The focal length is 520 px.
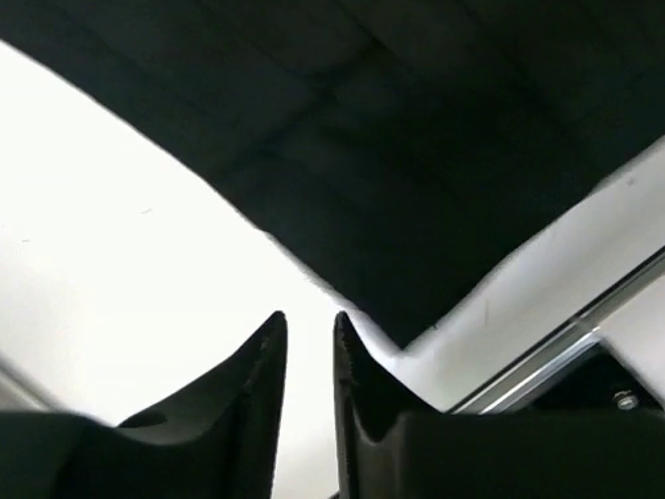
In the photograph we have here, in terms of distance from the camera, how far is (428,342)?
35.0 centimetres

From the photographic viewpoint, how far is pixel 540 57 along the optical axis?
28.5cm

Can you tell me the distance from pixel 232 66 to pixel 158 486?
29.0 cm

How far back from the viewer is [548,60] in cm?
28.5

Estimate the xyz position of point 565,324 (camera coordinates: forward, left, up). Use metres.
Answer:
(0.336, -0.151, -0.049)

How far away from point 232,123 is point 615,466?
1.008ft

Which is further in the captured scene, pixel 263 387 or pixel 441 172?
pixel 441 172

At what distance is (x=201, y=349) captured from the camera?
37.1cm

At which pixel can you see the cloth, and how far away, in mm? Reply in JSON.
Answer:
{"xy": [434, 111], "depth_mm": 301}

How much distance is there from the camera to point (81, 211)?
349mm

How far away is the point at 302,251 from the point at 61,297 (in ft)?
0.602

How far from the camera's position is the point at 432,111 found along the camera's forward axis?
0.987 feet

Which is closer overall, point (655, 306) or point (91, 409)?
point (655, 306)

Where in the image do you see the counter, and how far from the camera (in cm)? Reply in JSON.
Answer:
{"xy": [65, 203], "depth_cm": 34.9}

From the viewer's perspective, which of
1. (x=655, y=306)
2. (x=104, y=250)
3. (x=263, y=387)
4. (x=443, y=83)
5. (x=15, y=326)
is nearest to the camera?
(x=263, y=387)

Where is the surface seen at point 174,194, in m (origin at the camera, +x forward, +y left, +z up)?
(0.338, 0.103, 0.036)

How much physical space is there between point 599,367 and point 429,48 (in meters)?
0.230

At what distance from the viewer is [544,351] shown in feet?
1.122

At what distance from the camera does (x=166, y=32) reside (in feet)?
0.980
